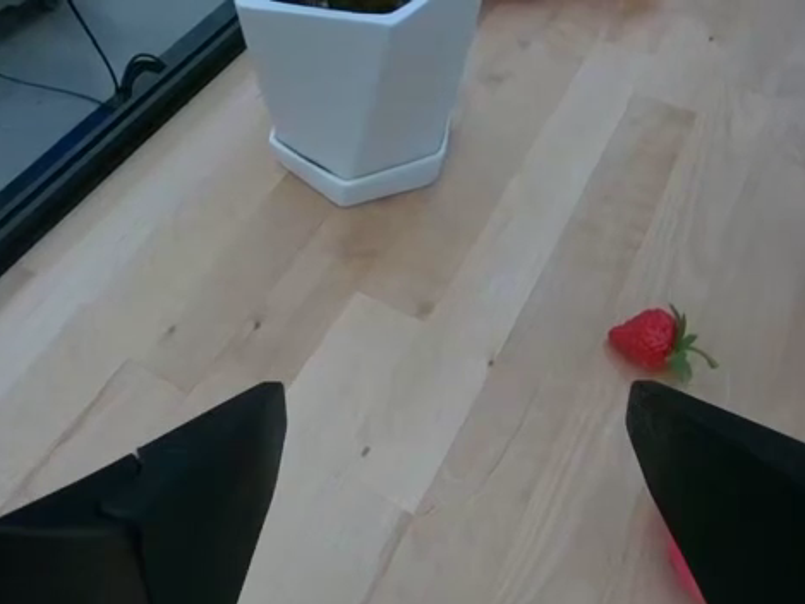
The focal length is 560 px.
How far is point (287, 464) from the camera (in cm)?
29.0
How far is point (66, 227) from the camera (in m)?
0.373
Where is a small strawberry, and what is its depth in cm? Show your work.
Location: (653, 342)
Opposite edges: (637, 315), (683, 382)
Span in pixels = √((683 − 637)² + (382 − 315)²) = 81 px
Physical span ≈ 4.6 cm
Depth = focal length × physical span / span in pixels = 560 × 4.6 / 81 = 31.8 cm
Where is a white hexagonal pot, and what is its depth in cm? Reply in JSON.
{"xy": [359, 69], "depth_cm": 27.8}
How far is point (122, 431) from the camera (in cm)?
30.0
